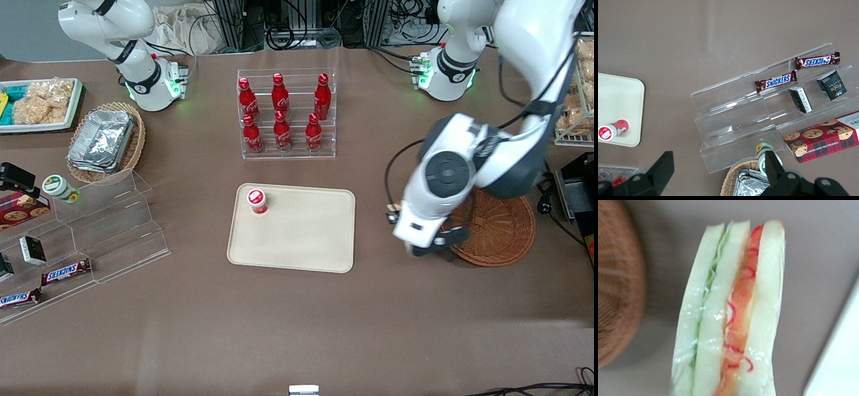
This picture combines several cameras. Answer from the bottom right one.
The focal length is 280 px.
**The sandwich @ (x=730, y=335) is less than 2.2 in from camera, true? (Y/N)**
N.

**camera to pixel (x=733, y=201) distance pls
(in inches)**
13.2

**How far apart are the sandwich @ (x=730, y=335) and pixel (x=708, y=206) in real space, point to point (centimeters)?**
25.6

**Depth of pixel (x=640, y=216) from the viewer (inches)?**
14.5

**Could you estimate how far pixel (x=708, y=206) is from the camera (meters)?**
0.343

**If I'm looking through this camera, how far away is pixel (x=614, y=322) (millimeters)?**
408

